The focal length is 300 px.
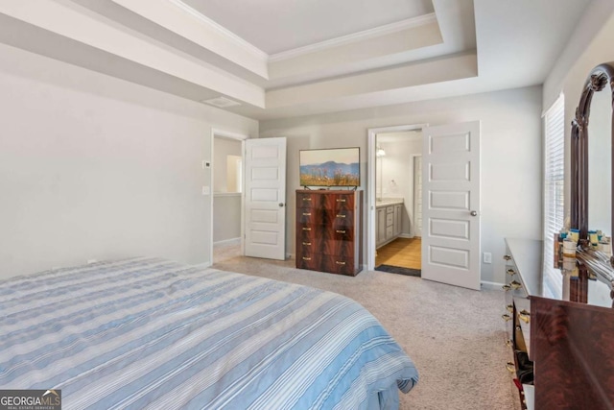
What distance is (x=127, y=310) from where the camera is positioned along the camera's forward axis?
4.37 feet

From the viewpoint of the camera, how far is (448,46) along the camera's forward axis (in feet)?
10.1

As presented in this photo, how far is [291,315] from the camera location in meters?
1.29

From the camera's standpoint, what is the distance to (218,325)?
1181mm

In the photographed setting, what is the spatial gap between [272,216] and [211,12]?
2.99 meters

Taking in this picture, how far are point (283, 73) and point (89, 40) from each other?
6.67ft

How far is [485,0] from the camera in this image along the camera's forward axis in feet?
6.11

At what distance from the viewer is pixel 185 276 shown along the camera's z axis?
188 centimetres

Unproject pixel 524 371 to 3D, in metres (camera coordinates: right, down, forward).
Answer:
(0.99, 0.76, 1.38)

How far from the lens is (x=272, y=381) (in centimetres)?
86

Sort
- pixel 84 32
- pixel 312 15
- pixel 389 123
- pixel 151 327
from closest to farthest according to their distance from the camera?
pixel 151 327 < pixel 84 32 < pixel 312 15 < pixel 389 123

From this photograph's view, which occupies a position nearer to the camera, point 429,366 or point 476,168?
point 429,366

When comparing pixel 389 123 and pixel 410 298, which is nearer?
pixel 410 298

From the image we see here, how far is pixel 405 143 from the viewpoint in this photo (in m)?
7.43

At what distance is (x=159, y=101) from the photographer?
12.2ft

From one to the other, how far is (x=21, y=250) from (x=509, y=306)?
3.84 meters

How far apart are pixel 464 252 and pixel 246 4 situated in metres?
3.51

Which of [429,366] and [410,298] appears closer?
[429,366]

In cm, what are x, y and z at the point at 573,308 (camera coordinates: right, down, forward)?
(79, 31, 90)

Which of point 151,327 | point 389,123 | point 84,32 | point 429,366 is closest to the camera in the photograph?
point 151,327

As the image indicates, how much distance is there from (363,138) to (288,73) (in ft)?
4.73

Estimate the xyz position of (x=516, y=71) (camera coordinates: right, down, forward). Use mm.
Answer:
(2061, -1311, 2969)

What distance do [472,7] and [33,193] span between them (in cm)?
406
